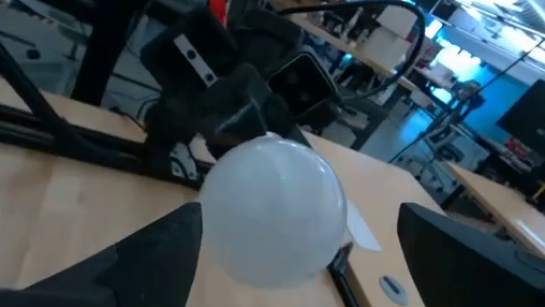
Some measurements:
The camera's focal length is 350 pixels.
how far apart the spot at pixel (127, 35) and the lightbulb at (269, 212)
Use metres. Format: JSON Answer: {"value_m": 0.92}
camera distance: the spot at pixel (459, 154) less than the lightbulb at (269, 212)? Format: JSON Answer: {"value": false}
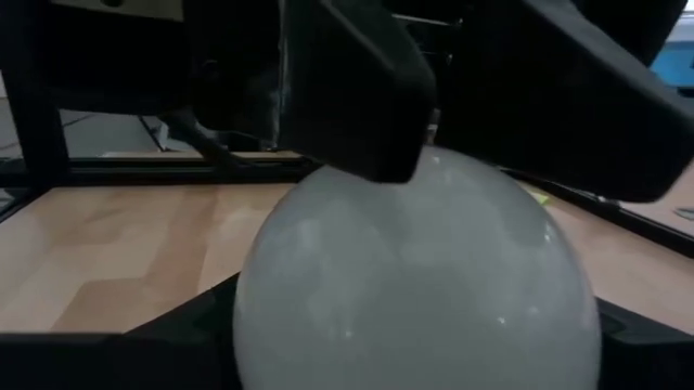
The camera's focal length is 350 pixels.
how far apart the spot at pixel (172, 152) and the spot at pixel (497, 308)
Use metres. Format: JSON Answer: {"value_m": 0.61}
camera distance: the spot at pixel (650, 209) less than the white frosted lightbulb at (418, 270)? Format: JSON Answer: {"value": false}
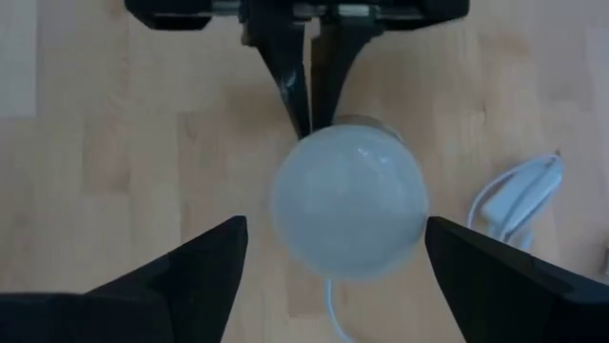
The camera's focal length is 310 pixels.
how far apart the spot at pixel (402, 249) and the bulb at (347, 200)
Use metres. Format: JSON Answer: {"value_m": 0.03}
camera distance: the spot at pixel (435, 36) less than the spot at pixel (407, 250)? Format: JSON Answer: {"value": false}
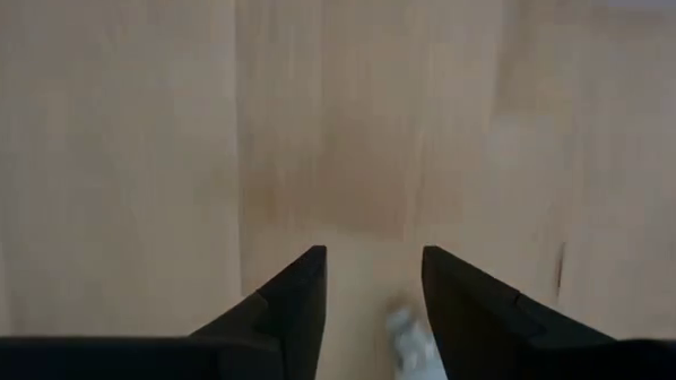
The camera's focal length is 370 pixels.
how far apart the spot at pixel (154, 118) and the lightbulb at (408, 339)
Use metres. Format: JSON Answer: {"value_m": 0.18}
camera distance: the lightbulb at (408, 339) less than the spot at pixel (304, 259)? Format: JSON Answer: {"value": false}
